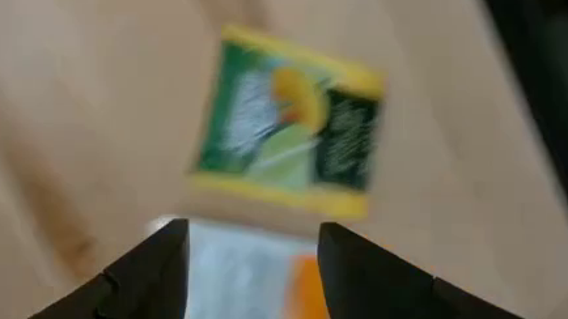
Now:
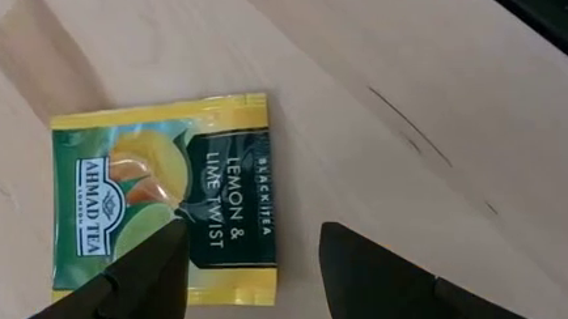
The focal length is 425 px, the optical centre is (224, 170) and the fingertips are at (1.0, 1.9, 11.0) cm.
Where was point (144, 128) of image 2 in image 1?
[298, 67]
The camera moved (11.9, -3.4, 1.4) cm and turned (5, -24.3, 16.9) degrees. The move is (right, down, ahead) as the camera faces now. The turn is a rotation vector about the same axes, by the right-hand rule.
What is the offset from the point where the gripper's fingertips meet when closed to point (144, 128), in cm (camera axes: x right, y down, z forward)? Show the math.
Match in image 1: (298, 67)
Lens distortion: small
Corrected for the turn = (298, 67) rotated by (-5, 24.3, -16.9) degrees = (469, 43)
Parallax in x = 469 - 144 = 325 px
Pixels from centre = 469 - 224 = 245 px
Depth = (focal length * move right - pixels from centre * move ahead) / parallax = (425 * 11.9 - 245 * 1.4) / 325 = (5057.5 - 343) / 325 = 4714.5 / 325 = 14.5 cm
Right of the camera = (x - centre x) * depth / focal length = (144 - 224) * 14.5 / 425 = -2.7 cm
Down from the camera = (y - centre y) * depth / focal length = (128 - 170) * 14.5 / 425 = -1.4 cm
Offset = (right, down, depth) - fingertips = (-2.7, -1.4, 14.5) - (1.0, 1.9, 11.0) = (-3.7, -3.3, 3.5) cm
Between the fingers? no
